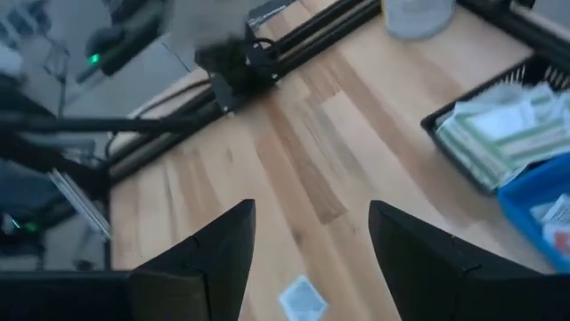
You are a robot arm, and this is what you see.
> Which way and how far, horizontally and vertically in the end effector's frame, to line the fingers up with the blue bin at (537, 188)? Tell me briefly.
It's 25.1 cm to the right and 7.4 cm down.
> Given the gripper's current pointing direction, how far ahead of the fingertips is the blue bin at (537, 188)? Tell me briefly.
About 17.3 cm, forward only.
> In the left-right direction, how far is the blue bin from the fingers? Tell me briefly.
It comes to 25.1 cm to the right.
